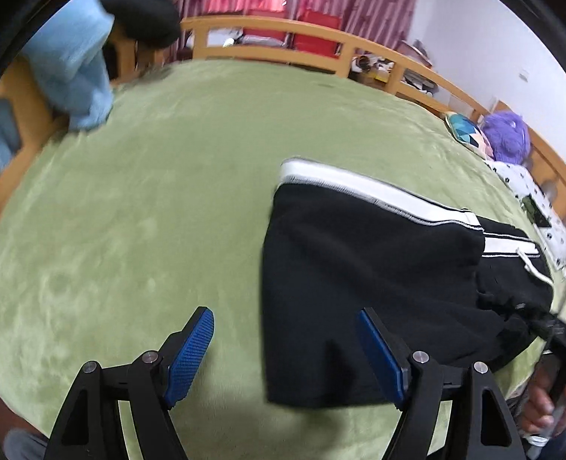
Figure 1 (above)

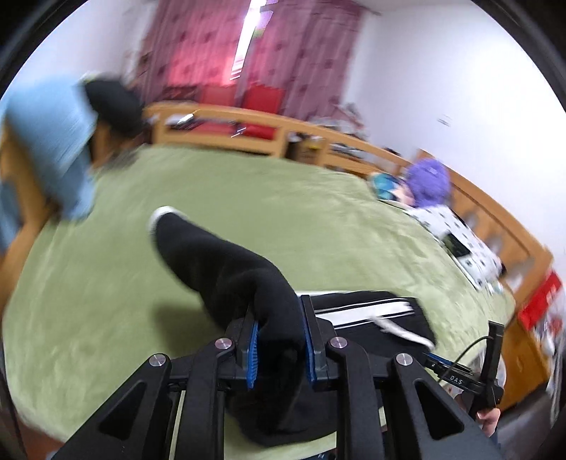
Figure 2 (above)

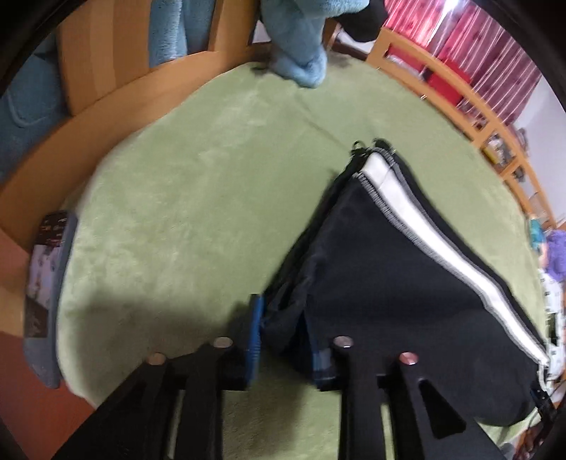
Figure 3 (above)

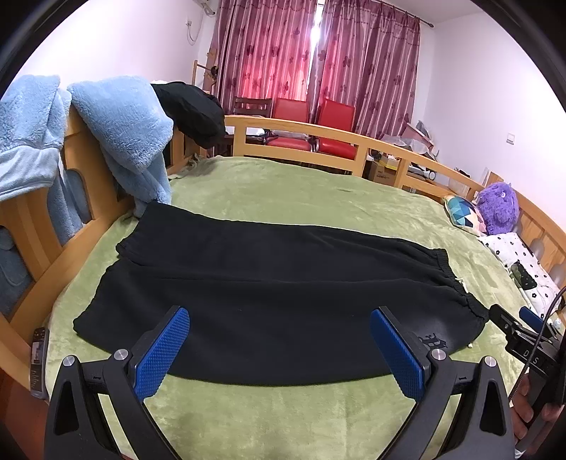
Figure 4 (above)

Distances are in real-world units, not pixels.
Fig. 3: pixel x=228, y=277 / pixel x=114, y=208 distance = 10.7 cm
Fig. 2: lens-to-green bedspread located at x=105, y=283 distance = 33.1 cm
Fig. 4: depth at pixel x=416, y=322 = 37.4 cm
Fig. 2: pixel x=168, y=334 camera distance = 30.6 cm
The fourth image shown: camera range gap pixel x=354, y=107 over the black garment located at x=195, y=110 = 128.9 cm
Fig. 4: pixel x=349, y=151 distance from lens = 175.2 cm
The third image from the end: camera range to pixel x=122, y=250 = 41.0 cm
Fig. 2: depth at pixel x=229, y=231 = 56.8 cm
